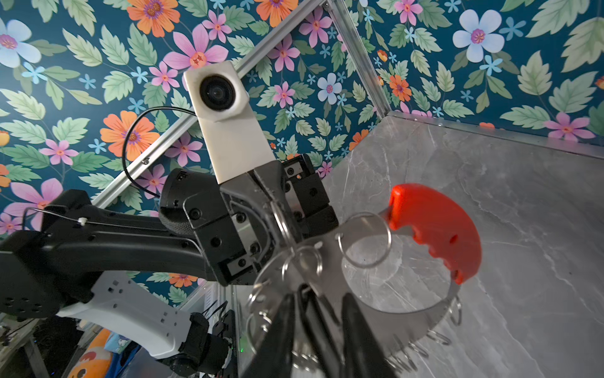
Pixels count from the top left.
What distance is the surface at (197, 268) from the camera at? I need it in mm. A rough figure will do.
251 mm
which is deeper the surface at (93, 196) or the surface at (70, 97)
the surface at (93, 196)
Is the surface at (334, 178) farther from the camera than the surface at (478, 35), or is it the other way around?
the surface at (334, 178)
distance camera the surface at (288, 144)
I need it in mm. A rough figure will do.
719 mm
